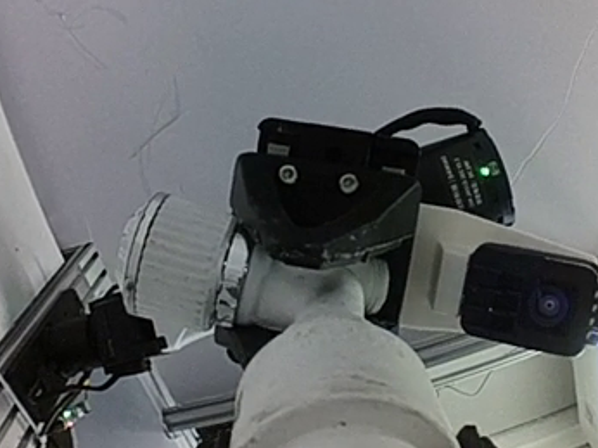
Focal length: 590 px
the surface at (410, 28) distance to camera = 680 millimetres.
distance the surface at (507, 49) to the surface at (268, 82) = 303 millimetres.
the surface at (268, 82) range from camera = 712 millimetres.
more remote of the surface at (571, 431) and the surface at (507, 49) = The surface at (571, 431).
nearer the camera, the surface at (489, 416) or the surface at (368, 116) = The surface at (368, 116).
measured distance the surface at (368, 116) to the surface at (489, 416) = 5555 millimetres.
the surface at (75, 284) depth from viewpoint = 734 millimetres.
